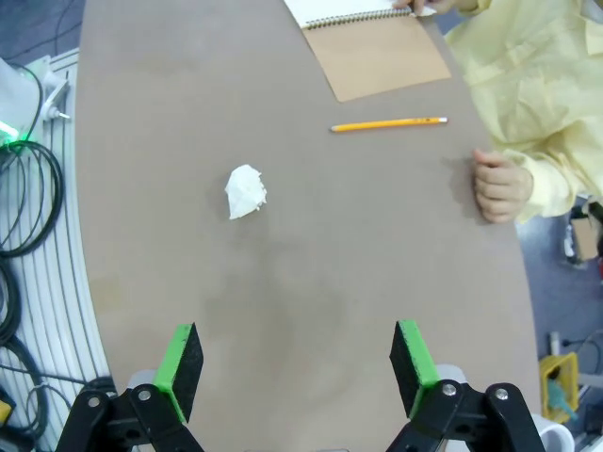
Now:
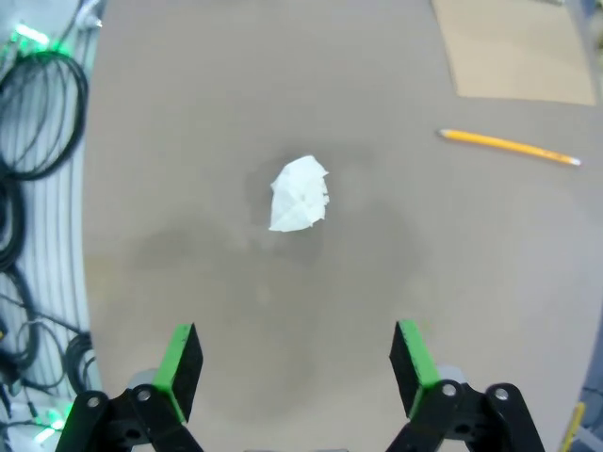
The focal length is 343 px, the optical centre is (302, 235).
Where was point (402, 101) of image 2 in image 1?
[300, 116]
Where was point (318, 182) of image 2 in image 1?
[256, 179]
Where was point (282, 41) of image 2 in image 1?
[210, 96]
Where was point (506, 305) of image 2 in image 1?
[424, 235]
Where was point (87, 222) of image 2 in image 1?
[89, 254]
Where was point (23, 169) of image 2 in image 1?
[9, 247]
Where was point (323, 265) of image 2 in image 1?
[275, 238]
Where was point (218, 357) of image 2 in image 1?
[214, 334]
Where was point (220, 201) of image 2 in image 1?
[190, 212]
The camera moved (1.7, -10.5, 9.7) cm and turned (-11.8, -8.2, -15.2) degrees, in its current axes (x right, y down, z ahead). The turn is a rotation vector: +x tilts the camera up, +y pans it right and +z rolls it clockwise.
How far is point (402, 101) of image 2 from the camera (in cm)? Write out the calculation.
In image 1: (300, 116)
Lens distortion: too large to triangulate
Estimated depth: about 28.3 cm
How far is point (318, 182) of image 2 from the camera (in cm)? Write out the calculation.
In image 1: (256, 179)
Lens distortion: small
With the camera's turn undone = (256, 179) rotated by (11.8, 8.2, 15.2) degrees = (331, 100)
Shift in y = 100 - 182 = -82 px
Pixels from centre = 100 - 235 = -135 px
Depth = (focal length * move down - pixels from centre * move ahead) / shift = (343 * (-10.5) - (-135) * 9.7) / (-82) = (-3601.5 - (-1309.5)) / (-82) = -2292 / (-82) = 28.0 cm
